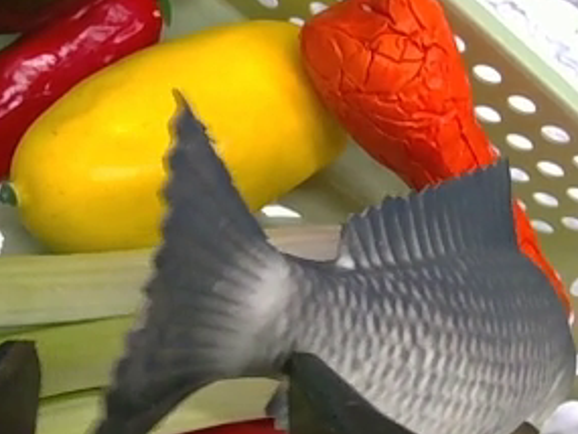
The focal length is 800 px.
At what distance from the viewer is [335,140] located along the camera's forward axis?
248 millimetres

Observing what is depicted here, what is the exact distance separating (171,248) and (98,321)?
0.09 metres

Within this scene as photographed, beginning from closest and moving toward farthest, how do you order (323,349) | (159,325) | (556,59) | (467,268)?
(159,325), (323,349), (467,268), (556,59)

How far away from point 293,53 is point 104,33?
2.23 inches

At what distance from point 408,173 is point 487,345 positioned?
6.6cm

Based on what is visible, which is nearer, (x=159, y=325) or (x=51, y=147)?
(x=159, y=325)

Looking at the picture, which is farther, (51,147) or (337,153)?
(337,153)

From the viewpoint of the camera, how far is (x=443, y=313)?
17.4 cm

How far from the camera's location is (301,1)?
0.26m

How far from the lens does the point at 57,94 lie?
23.3cm

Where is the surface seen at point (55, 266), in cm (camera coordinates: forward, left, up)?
(19.5, 5.9, -1.2)

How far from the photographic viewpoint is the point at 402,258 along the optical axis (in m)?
0.17

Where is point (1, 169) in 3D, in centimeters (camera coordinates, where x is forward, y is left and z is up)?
(23.2, 8.7, 1.5)

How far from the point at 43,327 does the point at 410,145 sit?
0.360 feet

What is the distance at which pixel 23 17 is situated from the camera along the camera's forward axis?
21.5cm

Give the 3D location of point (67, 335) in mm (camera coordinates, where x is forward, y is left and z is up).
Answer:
(189, 54, -29)

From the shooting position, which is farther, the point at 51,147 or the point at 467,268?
the point at 51,147

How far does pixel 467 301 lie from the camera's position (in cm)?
18.0

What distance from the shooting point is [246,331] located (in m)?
0.13

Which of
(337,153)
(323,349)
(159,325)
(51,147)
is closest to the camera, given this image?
(159,325)

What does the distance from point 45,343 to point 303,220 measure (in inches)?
4.97

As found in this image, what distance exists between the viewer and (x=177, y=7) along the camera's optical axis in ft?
0.90

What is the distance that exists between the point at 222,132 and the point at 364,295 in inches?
3.20
